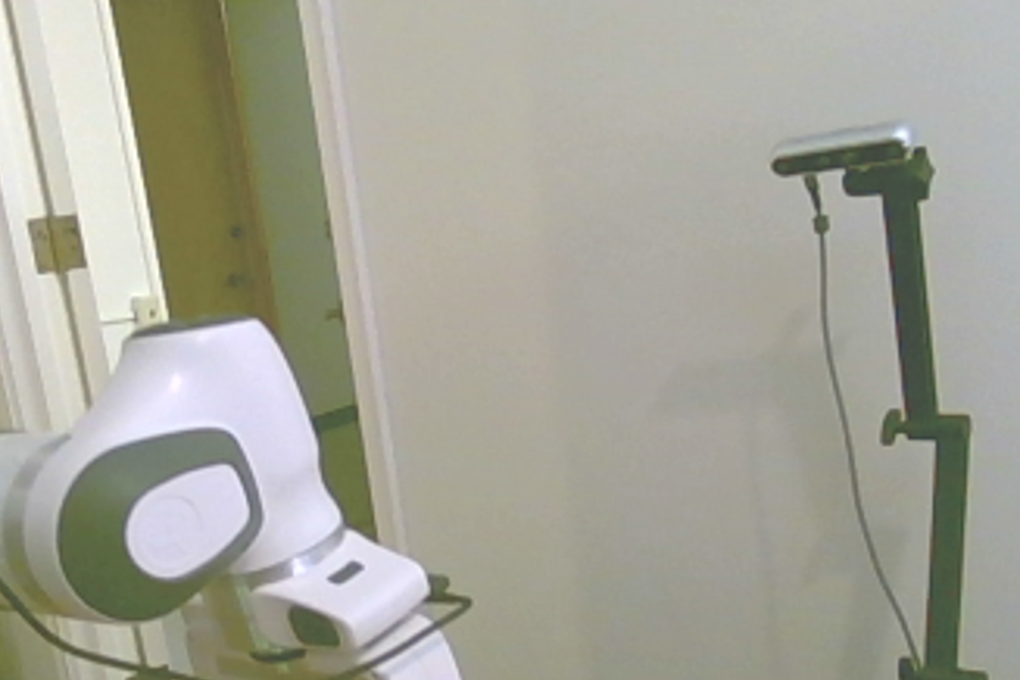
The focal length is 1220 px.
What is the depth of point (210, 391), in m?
0.615
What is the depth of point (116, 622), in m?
0.584
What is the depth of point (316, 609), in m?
0.637
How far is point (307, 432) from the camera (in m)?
0.660
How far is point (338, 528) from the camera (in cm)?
68.2
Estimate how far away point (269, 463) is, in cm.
63.6
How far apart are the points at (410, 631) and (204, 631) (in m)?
0.159
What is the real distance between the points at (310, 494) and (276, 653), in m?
0.095
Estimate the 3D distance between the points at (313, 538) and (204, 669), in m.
0.160
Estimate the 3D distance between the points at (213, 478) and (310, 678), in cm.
15.8
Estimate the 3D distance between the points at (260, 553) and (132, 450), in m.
0.099
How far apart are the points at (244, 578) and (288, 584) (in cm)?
2.3
